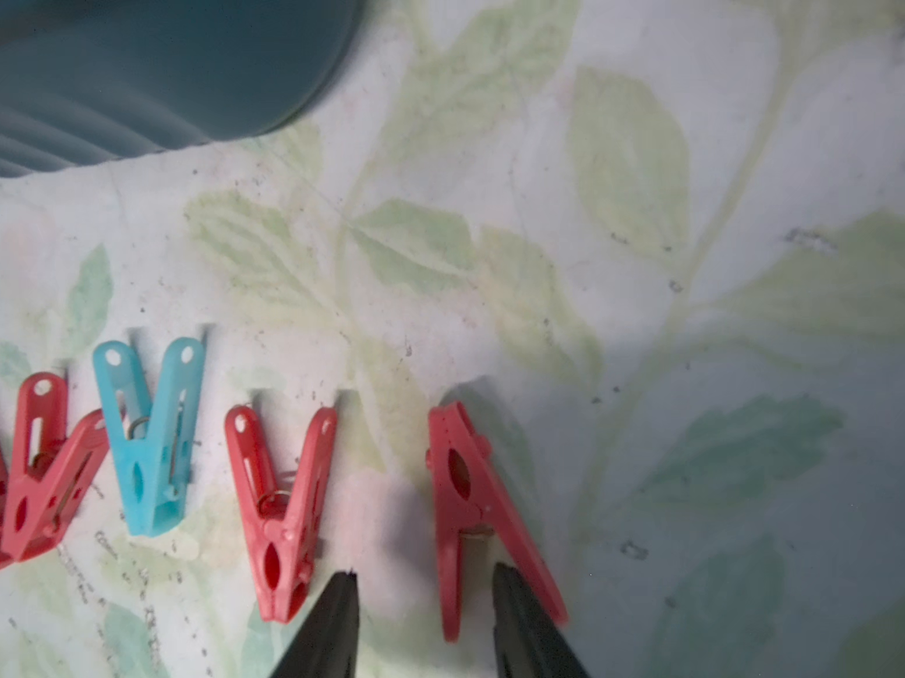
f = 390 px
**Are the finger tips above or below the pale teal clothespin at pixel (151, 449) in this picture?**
In the picture, the finger tips are below the pale teal clothespin at pixel (151, 449).

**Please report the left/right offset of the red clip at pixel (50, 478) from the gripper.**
Estimate: 114 millimeters to the left.

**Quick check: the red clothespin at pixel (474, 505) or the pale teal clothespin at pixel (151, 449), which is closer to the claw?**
the red clothespin

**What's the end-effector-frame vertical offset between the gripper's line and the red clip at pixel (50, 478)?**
About 3 millimeters up.

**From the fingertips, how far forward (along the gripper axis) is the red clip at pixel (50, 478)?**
30 millimeters forward.

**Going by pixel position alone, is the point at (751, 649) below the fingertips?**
Yes.

